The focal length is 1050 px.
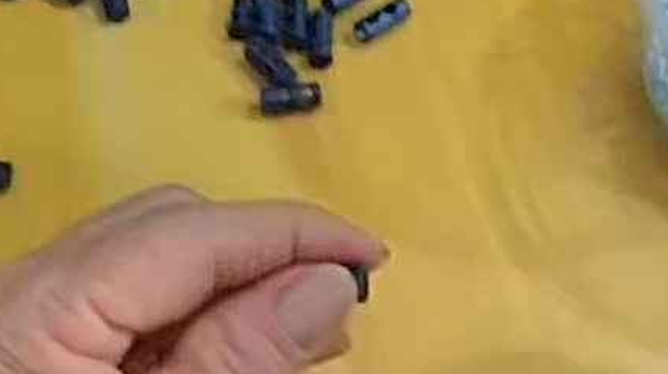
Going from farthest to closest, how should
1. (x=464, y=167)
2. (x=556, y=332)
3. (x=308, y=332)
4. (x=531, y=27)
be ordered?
1. (x=531, y=27)
2. (x=464, y=167)
3. (x=556, y=332)
4. (x=308, y=332)

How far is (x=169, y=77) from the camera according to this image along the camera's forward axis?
315mm

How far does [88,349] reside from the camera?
19.2 centimetres

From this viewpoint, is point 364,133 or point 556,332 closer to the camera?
point 556,332

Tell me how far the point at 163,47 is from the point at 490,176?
107mm

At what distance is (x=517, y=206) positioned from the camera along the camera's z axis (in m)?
0.30

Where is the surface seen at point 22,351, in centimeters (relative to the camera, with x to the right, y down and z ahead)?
(-5.5, 2.9, 18.5)

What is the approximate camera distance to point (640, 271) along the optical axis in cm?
28.8

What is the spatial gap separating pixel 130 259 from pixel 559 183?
5.86 inches

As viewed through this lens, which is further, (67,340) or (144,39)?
(144,39)

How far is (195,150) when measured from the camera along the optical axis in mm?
301

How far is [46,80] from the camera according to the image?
313 mm

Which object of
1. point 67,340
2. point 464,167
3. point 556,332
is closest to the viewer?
point 67,340

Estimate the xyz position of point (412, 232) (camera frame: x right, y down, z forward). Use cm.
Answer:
(2.2, 1.3, 29.1)

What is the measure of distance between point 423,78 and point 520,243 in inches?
2.41

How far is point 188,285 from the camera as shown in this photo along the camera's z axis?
0.664 ft

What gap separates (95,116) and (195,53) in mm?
36

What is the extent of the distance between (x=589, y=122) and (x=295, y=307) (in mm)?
142

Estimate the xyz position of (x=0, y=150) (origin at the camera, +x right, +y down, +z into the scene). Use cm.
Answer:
(-9.5, -1.0, 29.7)

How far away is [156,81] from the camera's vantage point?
12.41 inches

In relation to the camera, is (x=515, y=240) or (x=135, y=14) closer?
(x=515, y=240)

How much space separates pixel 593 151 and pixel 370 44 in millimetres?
75

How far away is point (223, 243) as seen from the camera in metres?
0.21
